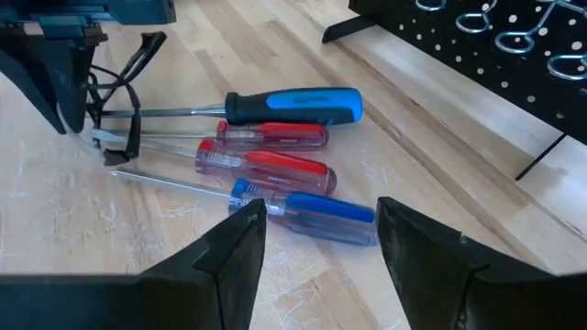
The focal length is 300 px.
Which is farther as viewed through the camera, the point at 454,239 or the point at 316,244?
the point at 316,244

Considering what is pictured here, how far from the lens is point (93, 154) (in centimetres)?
25.5

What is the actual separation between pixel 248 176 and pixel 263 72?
16.0 centimetres

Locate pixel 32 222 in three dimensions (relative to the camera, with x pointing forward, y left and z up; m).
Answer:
(0.214, 0.188, -0.043)

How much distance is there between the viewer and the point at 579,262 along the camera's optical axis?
209 mm

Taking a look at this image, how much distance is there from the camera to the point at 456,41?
0.296m

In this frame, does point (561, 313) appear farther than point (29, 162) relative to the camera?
No

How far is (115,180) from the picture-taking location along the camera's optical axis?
0.239m

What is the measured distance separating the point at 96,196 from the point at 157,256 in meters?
0.076

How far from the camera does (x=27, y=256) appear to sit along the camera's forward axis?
199 millimetres

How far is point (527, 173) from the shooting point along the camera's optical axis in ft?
0.843

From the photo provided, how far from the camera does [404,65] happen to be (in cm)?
35.3

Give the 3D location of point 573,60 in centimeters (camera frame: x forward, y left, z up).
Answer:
(22.6, -21.6, 7.8)

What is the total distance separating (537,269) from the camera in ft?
0.202

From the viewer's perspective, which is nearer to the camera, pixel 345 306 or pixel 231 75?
pixel 345 306

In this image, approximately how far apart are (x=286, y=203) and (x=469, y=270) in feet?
0.483

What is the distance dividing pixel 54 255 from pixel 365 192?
22.7 cm
